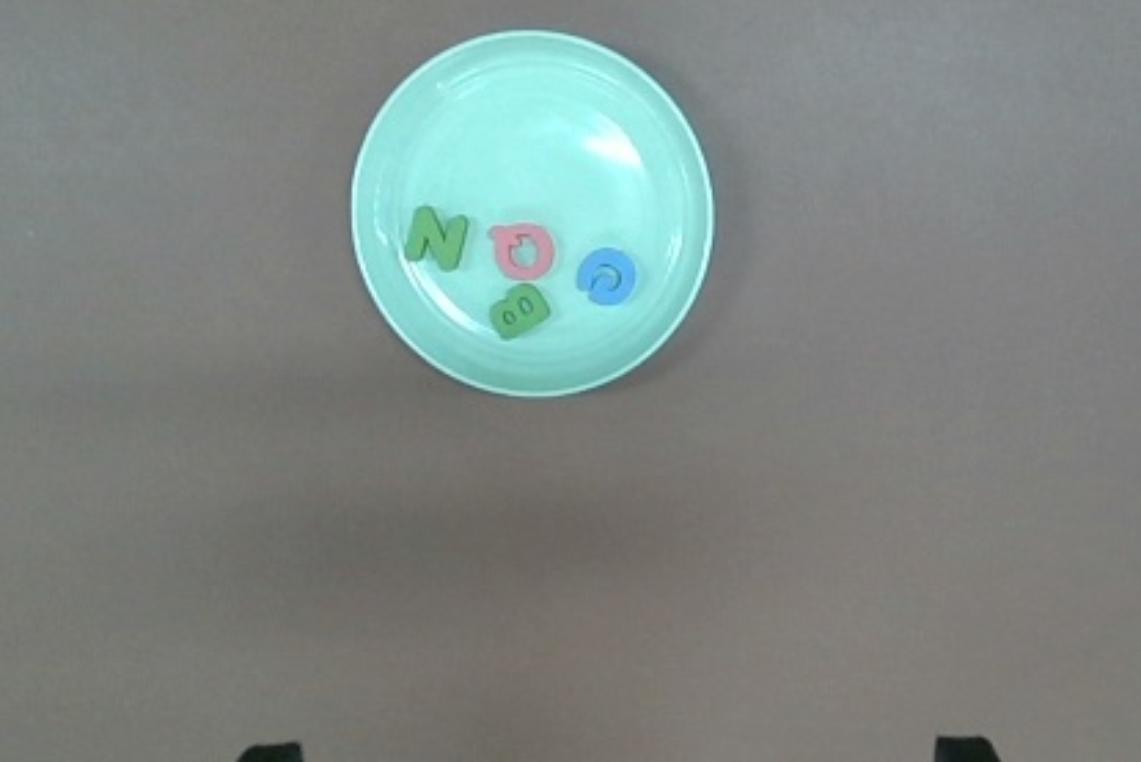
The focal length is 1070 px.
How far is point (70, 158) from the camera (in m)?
0.607
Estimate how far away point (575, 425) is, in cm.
62.6
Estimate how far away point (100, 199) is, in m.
0.611
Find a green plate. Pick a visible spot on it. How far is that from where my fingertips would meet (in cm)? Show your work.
Where the fingertips would meet: pixel (620, 757), depth: about 16.4 cm
Green plate: pixel (534, 202), depth: about 60.1 cm
Ahead = object depth - fingertip depth = 60.1 - 16.4 = 43.7 cm
Right of the fingertips: about -7.7 cm
Down from the fingertips: about -15.5 cm
Straight-line distance = sqrt(ahead^2 + right^2 + down^2) = sqrt(43.7^2 + (-7.7)^2 + (-15.5)^2) = 47.0 cm
